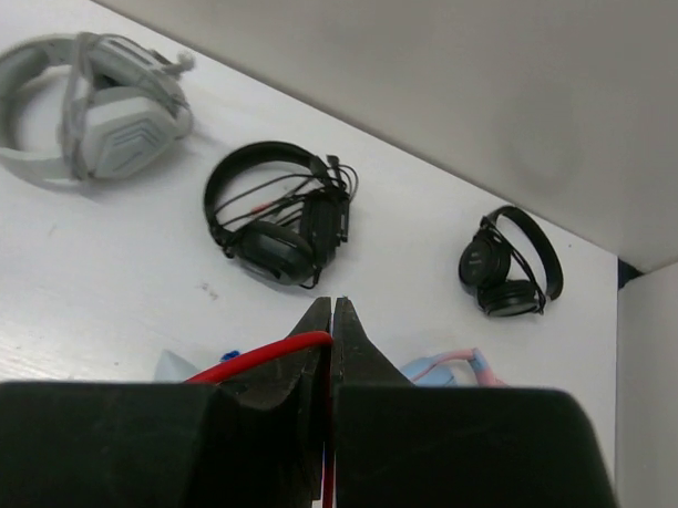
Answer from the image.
<question>Looking at this photo, what's the depth of pixel (x=609, y=364)?</question>
<answer>About 0.602 meters</answer>
<question>Give me the depth of pixel (x=387, y=209).</question>
<answer>About 0.596 meters</answer>
<question>How far does pixel (x=618, y=123) lie from the point of view of this shot?</question>
<answer>About 0.486 meters</answer>
<question>Pixel (x=82, y=275) — depth?</question>
<answer>About 0.457 meters</answer>
<question>Pixel (x=387, y=209) is how far from pixel (x=609, y=364)?</question>
<answer>About 0.386 meters</answer>
<question>What distance is pixel (x=304, y=254) from the camera at?</question>
<answer>About 0.459 meters</answer>
<question>What's the z-distance of pixel (x=512, y=72) from the camera?</question>
<answer>About 0.477 meters</answer>
